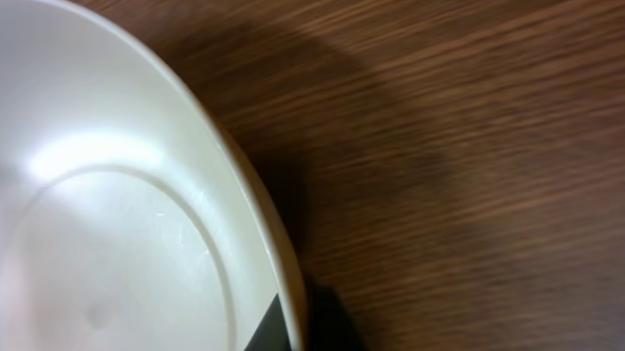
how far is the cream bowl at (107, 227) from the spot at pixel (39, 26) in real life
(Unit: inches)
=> ~2.8 in
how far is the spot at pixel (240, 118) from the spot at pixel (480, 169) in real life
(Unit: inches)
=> ~3.1 in
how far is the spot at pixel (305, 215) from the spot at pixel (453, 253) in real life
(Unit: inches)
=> ~1.8 in
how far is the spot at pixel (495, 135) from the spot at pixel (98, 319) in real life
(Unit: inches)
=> ~6.1 in
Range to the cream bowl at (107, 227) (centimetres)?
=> 13.0 cm or so.
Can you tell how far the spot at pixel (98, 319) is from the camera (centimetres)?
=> Looks like 13.3 cm.
